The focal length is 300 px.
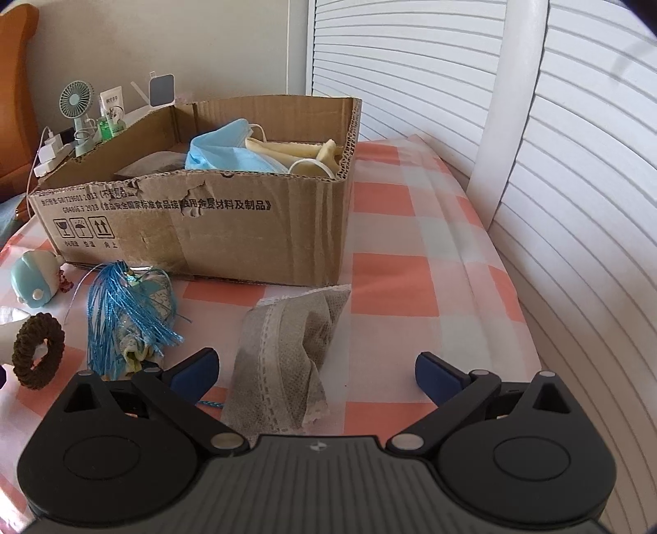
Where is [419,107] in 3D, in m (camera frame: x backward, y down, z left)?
(-0.411, -0.274, -0.157)

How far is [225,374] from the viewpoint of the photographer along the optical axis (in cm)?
15.4

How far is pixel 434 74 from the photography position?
1.151 feet

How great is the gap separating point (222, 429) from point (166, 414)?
1.6 cm

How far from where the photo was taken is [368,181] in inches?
11.85

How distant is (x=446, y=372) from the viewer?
0.10 meters

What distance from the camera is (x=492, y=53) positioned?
242 millimetres

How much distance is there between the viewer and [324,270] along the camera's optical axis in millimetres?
178

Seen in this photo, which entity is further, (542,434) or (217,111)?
(217,111)

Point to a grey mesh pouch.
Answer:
(288, 362)

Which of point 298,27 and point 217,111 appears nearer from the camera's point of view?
point 217,111

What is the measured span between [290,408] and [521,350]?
149 millimetres

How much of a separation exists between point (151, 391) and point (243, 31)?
99.4 cm

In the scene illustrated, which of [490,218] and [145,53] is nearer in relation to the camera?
[490,218]

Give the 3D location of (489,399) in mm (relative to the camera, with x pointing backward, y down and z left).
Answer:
(-72, 33, -48)

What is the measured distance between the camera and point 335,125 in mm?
341

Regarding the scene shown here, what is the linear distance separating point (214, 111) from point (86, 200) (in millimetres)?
246

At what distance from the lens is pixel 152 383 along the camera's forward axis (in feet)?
0.26
